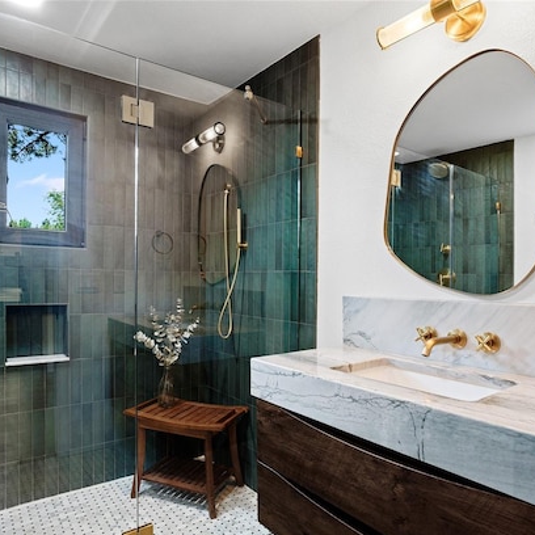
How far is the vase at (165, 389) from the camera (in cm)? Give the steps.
Endpoints: (164, 367), (168, 407)
Physical size ≈ 20.0 cm
Size in pixels = √((168 − 164)² + (407 − 367)²) = 40 px
Focal length ≈ 410 px
Depth = focal length × physical size ÷ size in pixels = 410 × 20.0 ÷ 40 = 205.0 cm
